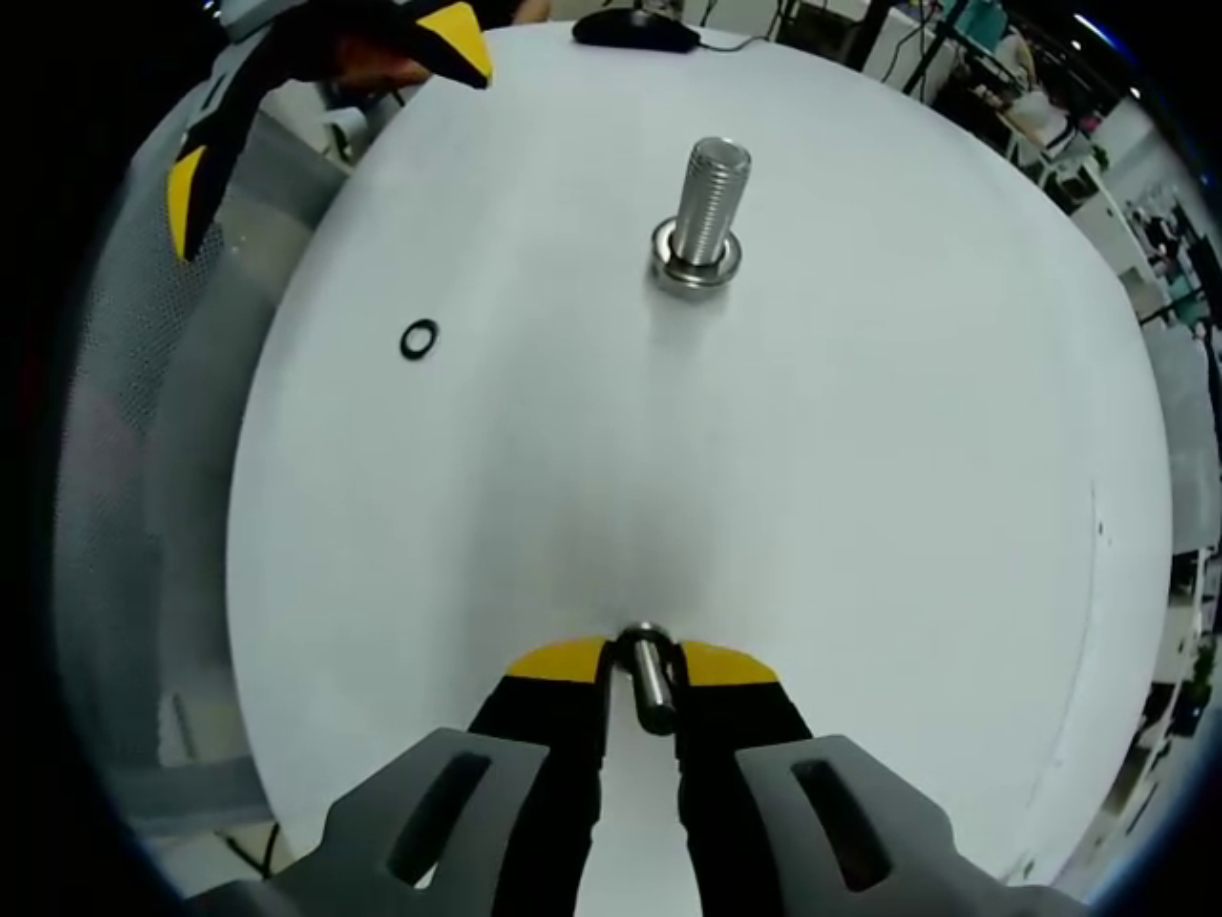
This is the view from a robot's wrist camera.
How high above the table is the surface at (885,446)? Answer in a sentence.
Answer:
Its height is 0 millimetres.
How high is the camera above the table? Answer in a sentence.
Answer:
It's 140 millimetres up.
